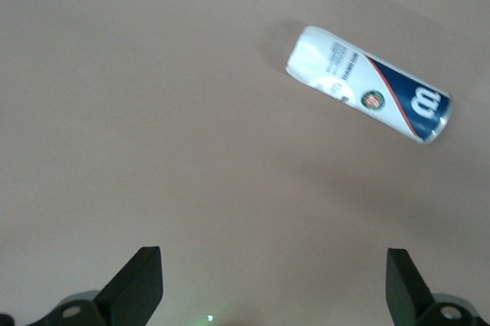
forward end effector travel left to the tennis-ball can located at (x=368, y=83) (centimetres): 32
